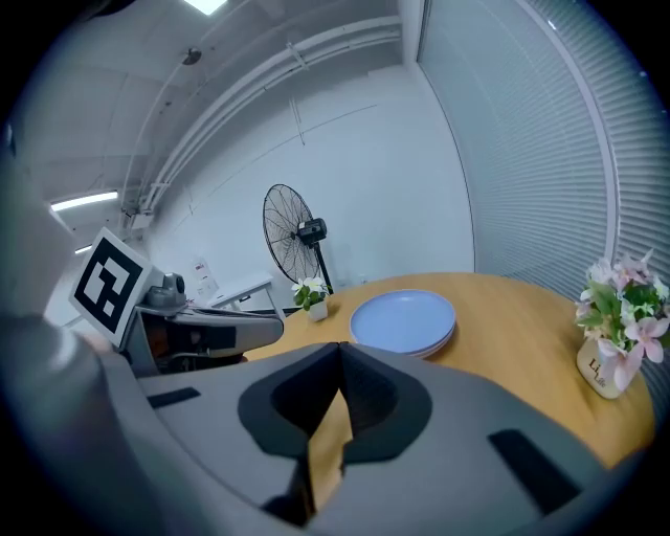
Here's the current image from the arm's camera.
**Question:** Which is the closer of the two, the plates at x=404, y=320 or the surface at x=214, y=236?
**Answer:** the plates at x=404, y=320

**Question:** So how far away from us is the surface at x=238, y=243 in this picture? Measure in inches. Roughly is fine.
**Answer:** 83 inches

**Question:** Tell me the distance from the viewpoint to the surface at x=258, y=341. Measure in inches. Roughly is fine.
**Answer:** 5 inches

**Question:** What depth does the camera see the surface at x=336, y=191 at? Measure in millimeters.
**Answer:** 1494 millimeters

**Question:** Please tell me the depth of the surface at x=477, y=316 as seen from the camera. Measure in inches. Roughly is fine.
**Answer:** 12 inches

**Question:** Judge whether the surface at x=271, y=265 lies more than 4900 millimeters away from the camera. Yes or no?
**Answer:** no

